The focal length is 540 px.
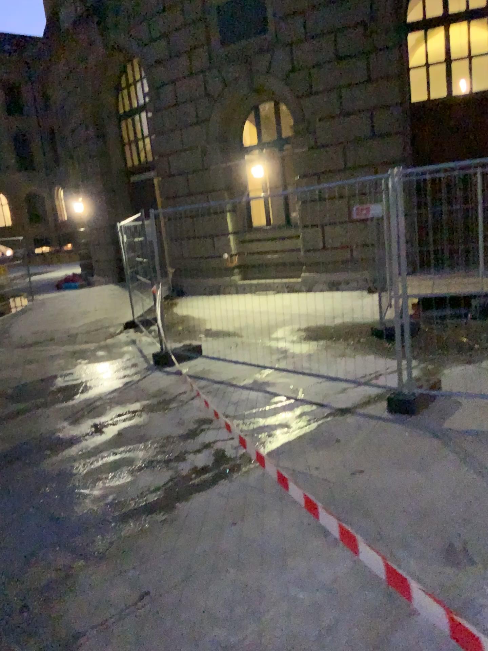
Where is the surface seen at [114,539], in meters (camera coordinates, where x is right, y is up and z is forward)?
(-0.71, -1.21, 2.97)

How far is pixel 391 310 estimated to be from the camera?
4.55 m

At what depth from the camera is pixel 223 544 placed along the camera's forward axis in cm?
283

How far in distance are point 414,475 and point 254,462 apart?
1.08 meters

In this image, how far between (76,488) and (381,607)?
7.13 feet

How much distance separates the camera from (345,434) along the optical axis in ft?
13.3

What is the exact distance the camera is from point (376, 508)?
300cm

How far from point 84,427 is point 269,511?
223 centimetres

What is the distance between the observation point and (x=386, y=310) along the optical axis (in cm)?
465

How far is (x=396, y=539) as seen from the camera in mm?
2723

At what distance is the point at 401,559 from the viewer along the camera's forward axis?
8.40 feet

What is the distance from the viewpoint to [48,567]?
2.76 m

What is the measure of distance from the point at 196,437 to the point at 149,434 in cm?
41

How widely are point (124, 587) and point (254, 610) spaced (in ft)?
2.13

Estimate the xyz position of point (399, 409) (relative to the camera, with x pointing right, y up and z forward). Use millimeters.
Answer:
(1262, -735, 4363)

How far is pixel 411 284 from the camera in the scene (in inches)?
171

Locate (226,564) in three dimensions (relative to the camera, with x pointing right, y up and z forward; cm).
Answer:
(-8, -121, 266)

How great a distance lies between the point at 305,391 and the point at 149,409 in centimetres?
144
